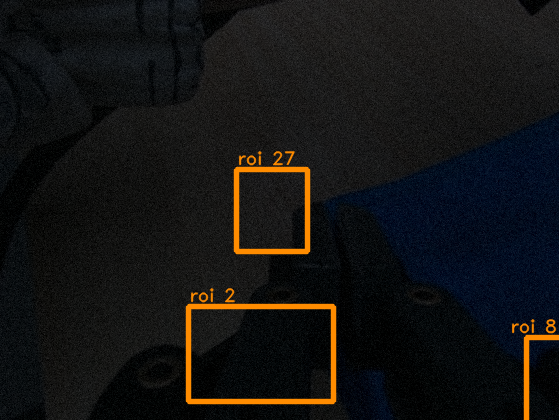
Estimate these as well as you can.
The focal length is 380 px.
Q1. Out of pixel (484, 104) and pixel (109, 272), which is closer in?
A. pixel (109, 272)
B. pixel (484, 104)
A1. A.

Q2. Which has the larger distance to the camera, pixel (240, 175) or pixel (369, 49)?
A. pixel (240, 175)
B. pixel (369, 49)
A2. B.

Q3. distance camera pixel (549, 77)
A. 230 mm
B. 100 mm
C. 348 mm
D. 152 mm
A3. A.

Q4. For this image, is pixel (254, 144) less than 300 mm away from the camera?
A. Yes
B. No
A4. A.

